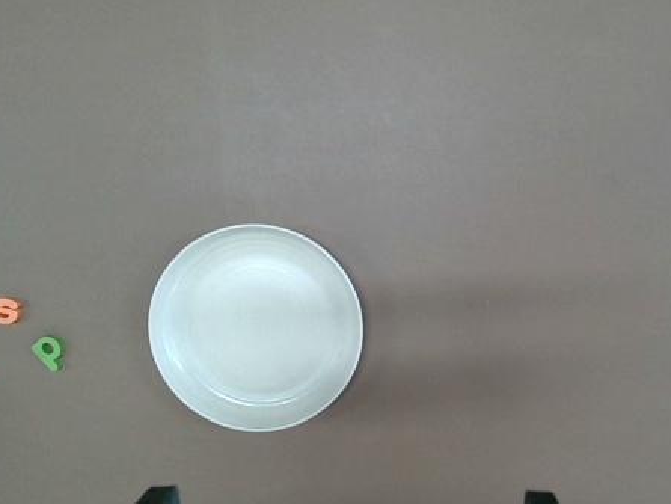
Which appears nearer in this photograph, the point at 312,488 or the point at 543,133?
the point at 543,133

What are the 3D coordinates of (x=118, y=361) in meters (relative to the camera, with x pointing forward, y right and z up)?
(0.588, -0.211, -0.108)

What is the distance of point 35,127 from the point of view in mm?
572

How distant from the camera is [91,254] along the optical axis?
580mm

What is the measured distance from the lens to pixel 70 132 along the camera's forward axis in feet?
1.87

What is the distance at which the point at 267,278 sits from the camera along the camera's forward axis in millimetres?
565

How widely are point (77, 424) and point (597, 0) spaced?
0.64m

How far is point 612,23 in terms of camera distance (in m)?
0.53

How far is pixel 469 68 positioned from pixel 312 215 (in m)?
0.20

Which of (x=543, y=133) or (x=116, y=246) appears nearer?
(x=543, y=133)

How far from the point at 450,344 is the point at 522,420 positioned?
0.11 meters

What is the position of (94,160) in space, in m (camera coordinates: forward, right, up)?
(0.571, -0.222, 0.083)

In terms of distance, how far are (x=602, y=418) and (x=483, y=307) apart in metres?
0.17

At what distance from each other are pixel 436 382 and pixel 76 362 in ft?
1.16

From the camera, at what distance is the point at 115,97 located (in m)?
0.56

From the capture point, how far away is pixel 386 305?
564 mm

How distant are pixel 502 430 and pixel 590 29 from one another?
394 mm

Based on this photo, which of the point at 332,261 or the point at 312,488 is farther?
the point at 312,488

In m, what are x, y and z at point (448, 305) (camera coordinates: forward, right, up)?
(0.560, 0.111, -0.052)

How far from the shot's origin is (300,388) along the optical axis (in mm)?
570

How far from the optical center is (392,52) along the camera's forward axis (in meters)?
0.54
